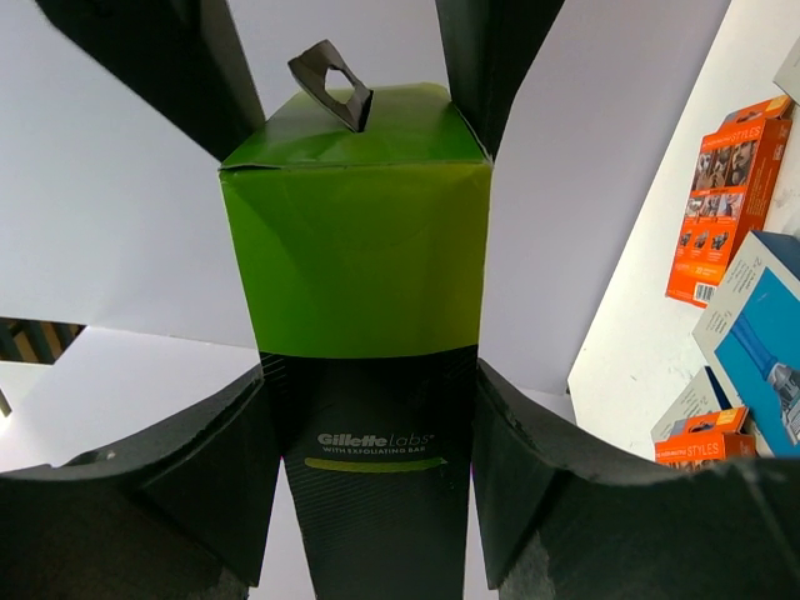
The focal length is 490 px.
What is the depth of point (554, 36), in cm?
58.8
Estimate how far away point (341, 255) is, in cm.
10.0
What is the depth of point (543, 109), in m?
0.640
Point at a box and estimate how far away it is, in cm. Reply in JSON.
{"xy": [748, 328], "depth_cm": 38.7}
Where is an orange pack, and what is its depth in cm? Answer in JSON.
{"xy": [740, 156], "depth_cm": 44.2}
